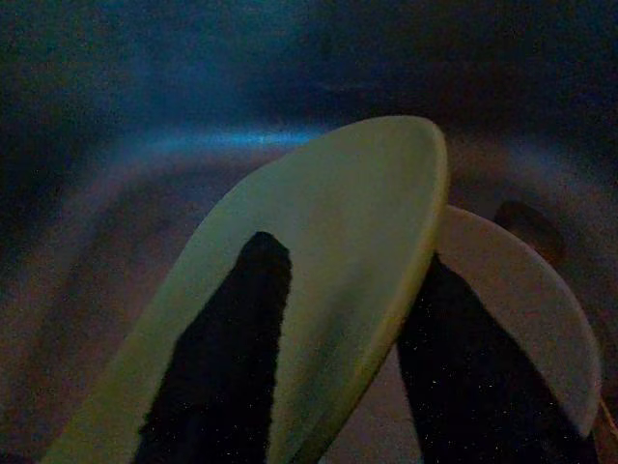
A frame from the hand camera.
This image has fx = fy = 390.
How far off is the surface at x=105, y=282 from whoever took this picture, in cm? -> 26.2 centimetres
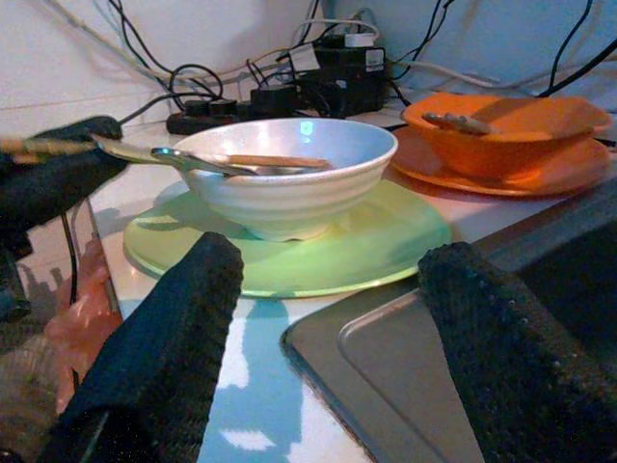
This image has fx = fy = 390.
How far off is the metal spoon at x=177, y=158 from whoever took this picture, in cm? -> 19.3 centimetres
